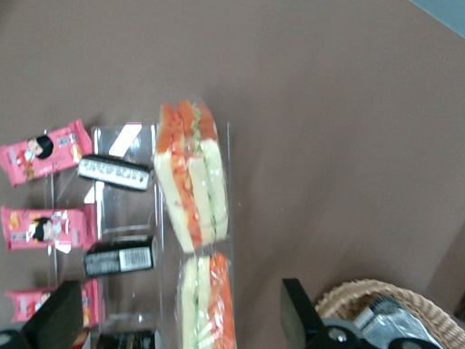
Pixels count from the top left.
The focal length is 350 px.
[request] Across and up/down, how far is the snack rack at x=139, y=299 from where the TCP is pointing in meters? No need to be exact.
[reply] To point right at the snack rack, I need to shift 0.09 meters to the left and 0.19 meters down.
[request] With a tolerance of 0.02 meters, is the gripper pointed at the sandwich at x=189, y=169? Return a boolean.
[reply] False
[request] how much further does the gripper need to advance to be level with the snack rack
Use meters. No need to be exact.
[reply] Along the tool axis, the snack rack sits beyond the tool tip by 0.34 meters.
[request] So how far away from us is the sandwich at x=189, y=169 in this picture in meters? No need to be exact.
[reply] The range from the camera to the sandwich at x=189, y=169 is 0.27 meters.
